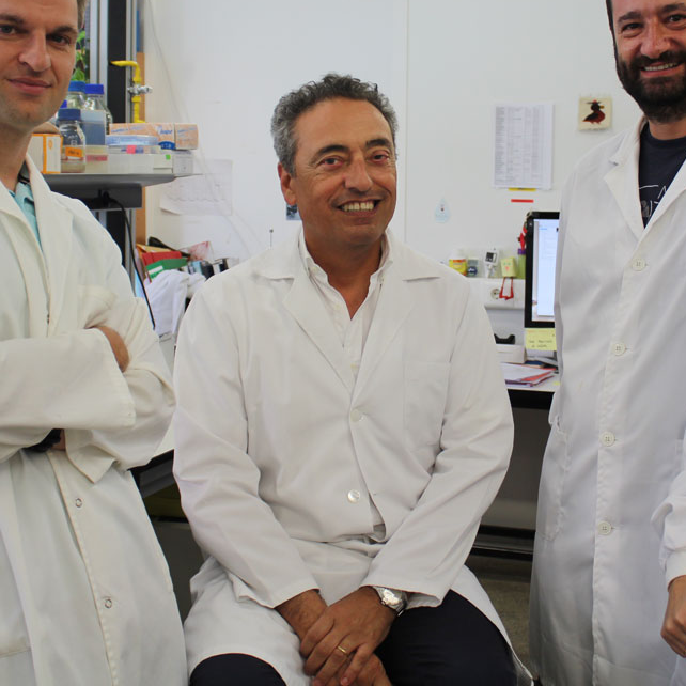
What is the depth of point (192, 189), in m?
4.430
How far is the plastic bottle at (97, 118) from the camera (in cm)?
268.2
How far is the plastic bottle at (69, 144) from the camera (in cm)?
256.4
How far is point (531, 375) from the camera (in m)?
3.059
